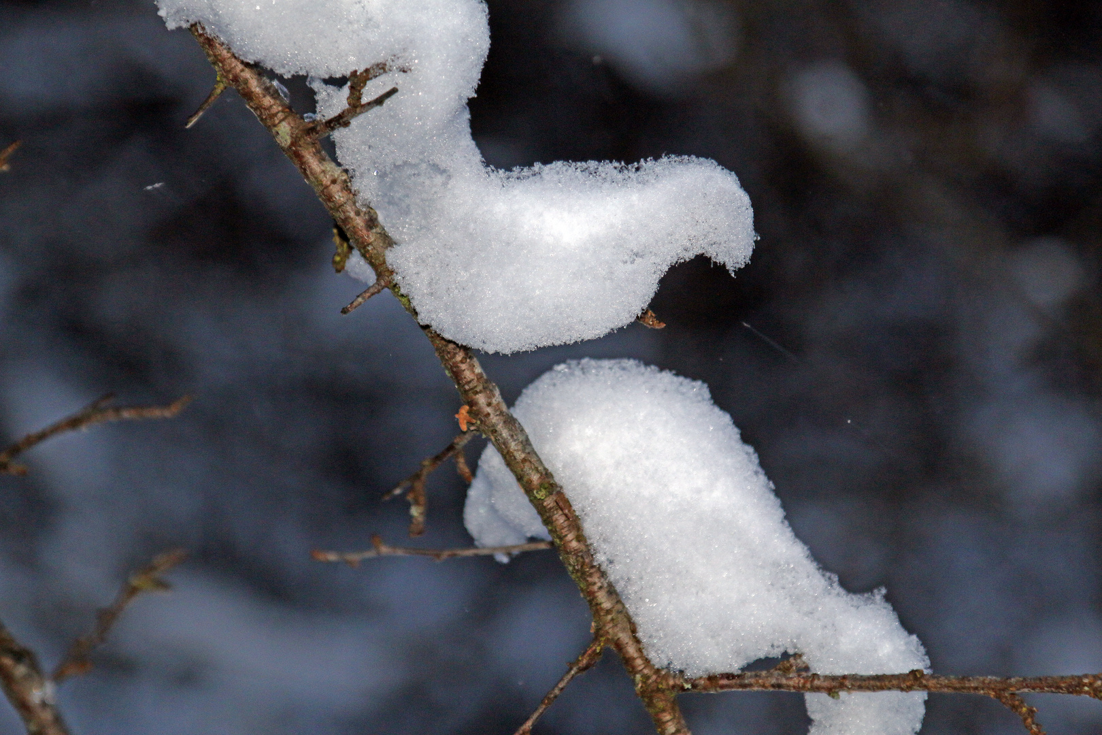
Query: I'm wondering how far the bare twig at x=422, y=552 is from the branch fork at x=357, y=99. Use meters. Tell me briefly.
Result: Around 0.123 m.
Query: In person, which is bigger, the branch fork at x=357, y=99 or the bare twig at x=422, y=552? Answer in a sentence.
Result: That's the bare twig.
